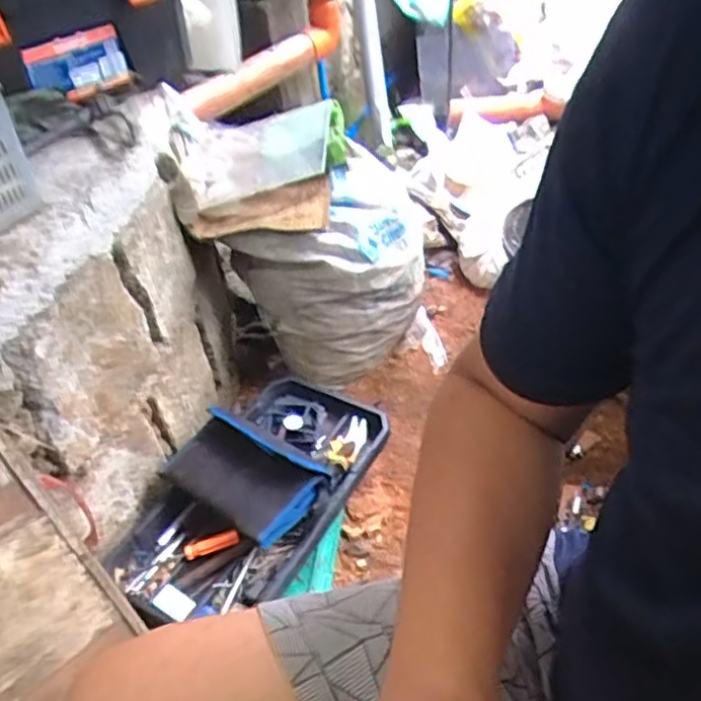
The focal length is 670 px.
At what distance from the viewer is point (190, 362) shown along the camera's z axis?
1145 mm

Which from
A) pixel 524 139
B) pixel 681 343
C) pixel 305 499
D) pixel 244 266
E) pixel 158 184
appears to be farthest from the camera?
pixel 524 139

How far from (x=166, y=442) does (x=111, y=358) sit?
0.203m

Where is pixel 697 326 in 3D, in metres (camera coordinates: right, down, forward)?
(0.119, -0.008, 0.230)

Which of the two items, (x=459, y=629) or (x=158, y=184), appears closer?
(x=459, y=629)

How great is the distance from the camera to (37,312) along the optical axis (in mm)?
786

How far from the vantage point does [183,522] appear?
97.4 centimetres

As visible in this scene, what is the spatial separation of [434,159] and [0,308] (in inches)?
64.34

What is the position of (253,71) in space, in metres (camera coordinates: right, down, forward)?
(-0.252, -0.726, 1.748)

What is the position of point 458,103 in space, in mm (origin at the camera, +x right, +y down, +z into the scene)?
(350, -801, 2181)

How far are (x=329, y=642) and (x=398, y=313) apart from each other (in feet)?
3.007

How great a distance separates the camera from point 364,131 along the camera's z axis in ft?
7.901

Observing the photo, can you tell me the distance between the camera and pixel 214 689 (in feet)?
1.285

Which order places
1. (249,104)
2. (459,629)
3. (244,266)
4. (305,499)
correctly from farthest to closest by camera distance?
(249,104) → (244,266) → (305,499) → (459,629)

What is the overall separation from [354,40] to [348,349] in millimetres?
1592

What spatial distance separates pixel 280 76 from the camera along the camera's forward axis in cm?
186.6

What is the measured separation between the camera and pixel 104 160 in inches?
37.51

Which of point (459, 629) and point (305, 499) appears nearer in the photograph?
point (459, 629)

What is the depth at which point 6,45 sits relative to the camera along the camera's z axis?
1.044 m

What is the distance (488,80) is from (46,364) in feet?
7.357

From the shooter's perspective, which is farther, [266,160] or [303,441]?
[266,160]

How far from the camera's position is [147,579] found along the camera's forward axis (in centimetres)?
91.6

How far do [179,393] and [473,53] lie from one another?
1.940 meters
